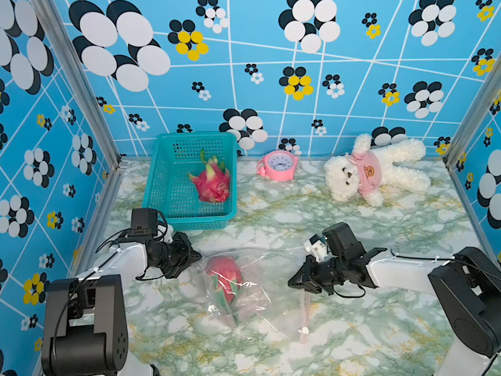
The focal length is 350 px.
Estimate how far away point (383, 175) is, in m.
1.087
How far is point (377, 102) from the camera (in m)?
1.087
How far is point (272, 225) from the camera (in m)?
1.059
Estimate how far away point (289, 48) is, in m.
0.963
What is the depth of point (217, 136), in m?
1.165
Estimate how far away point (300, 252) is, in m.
0.996
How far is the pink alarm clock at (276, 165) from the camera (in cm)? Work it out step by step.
Actual span ≈ 13.8 cm
Edges: (256, 165), (297, 165)
Apparent span = 297 - 256 = 41 px
Depth = focal length * actual span / apparent span = 350 * 13.8 / 41 = 117.8 cm
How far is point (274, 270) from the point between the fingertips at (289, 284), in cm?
7.4
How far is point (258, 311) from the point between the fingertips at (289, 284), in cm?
10.8
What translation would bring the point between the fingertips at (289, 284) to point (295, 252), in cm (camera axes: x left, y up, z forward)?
-2.4, 6.8, 8.3
